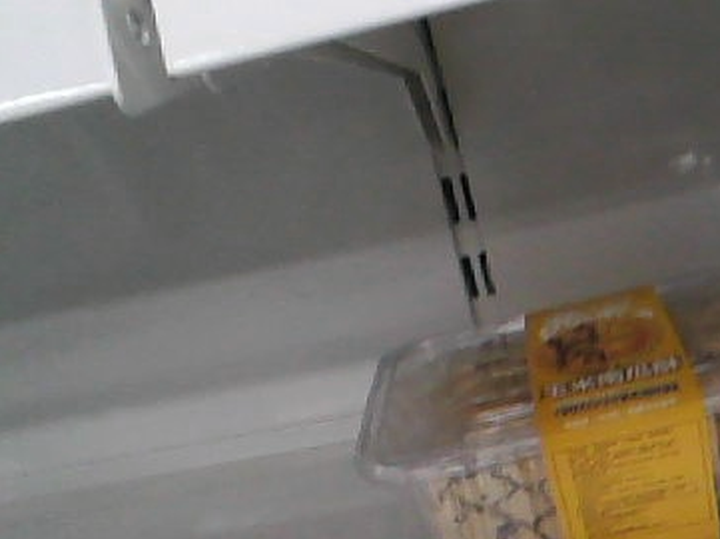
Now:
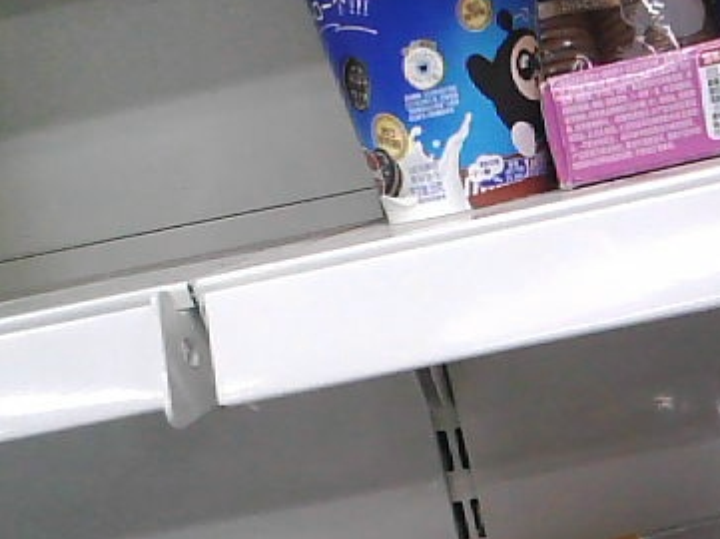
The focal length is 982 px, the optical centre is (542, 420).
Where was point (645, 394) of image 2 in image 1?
[663, 133]
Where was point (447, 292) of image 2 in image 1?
out of view
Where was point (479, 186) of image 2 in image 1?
out of view
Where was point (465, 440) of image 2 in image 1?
[471, 187]
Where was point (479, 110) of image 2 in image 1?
out of view
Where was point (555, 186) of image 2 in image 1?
out of view
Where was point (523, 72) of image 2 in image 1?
out of view
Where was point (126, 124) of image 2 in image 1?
out of view
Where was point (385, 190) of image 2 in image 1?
out of view
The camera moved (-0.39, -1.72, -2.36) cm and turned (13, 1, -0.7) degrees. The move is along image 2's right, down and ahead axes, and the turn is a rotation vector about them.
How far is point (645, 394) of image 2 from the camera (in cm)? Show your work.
Same point in image 1: (663, 133)
Lens distortion: small
With the camera's turn undone = (663, 133) rotated by (-13, -1, 0.7) degrees = (643, 365)
Shift in y = 365 - 394 = -29 px
Pixels from centre = 365 - 420 = -55 px
Depth = (focal length * move down - pixels from centre * move ahead) / shift = (982 * (-1.72) - (-55) * (-2.36)) / (-29) = (-1689.04 - 129.8) / (-29) = -1818.84 / (-29) = 62.7 cm
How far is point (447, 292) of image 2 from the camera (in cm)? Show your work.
Same point in image 1: out of view, so can't triangulate
Depth by eye ≈ 22.6 cm
